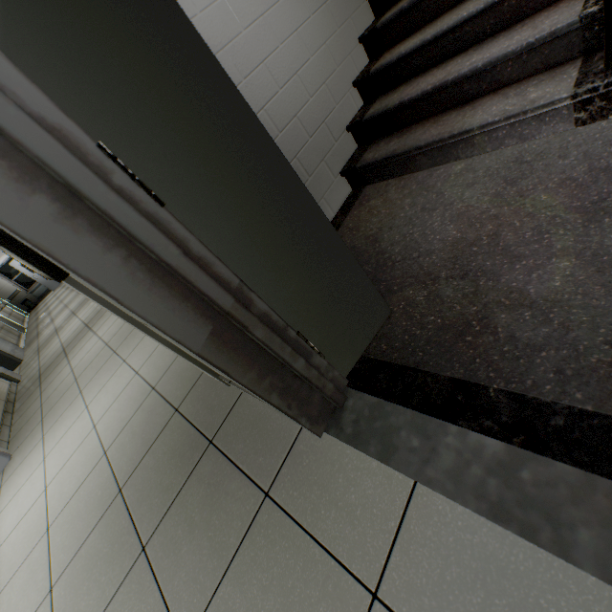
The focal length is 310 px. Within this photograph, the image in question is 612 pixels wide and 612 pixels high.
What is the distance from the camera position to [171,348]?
1.51 m

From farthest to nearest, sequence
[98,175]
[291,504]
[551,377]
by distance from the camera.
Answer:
[291,504] > [551,377] > [98,175]

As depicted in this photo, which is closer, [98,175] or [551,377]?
[98,175]

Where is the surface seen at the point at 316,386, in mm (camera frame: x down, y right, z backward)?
(294, 40, -1114)

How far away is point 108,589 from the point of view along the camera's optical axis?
4.41ft

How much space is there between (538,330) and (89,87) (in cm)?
135

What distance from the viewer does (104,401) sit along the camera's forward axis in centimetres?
270

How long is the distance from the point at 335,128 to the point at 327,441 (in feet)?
6.95

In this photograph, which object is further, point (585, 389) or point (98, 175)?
point (585, 389)

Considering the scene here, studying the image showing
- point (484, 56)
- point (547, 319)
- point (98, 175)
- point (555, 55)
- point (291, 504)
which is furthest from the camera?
point (484, 56)

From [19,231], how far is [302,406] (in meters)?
0.91

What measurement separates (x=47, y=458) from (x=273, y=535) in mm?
2713

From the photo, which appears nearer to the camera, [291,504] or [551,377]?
[551,377]

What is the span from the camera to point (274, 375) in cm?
102

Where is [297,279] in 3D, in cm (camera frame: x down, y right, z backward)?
(-9, -3, -105)

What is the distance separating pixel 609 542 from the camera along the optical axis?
635 millimetres

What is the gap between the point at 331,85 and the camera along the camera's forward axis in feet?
7.19

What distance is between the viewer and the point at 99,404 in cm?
272

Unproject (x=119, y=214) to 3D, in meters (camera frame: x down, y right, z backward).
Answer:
(-0.20, -0.41, -0.67)

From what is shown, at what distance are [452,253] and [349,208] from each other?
3.41 feet

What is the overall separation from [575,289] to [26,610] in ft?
9.46

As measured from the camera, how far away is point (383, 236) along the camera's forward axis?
1.77 m

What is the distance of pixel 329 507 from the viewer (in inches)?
39.8
